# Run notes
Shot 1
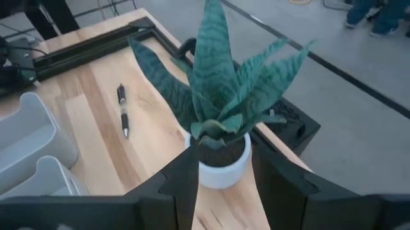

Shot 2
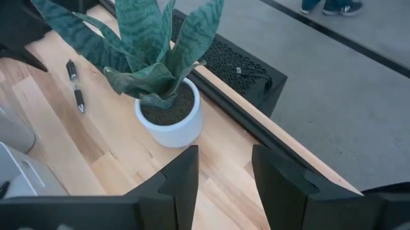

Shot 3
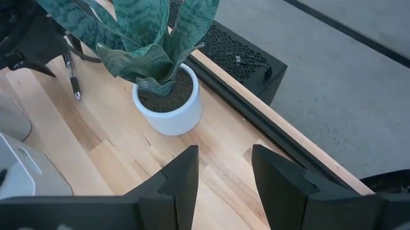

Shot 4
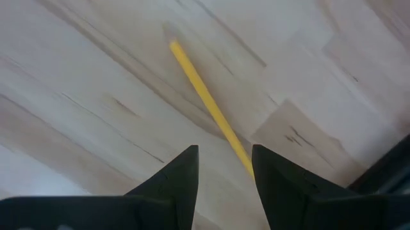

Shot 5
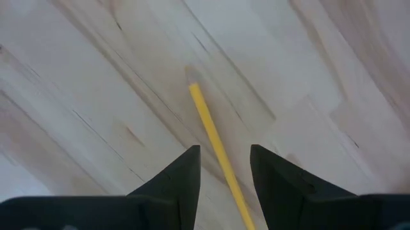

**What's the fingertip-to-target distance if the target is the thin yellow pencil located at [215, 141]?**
approx. 61 mm

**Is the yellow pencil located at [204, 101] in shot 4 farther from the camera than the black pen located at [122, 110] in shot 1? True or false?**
false

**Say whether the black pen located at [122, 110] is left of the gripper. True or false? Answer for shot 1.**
true

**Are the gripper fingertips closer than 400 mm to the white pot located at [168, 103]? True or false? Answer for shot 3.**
true

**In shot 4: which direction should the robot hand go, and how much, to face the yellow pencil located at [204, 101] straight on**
left by 11 mm and up by 9 mm

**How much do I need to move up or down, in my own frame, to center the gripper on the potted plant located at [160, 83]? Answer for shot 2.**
up by 12 mm

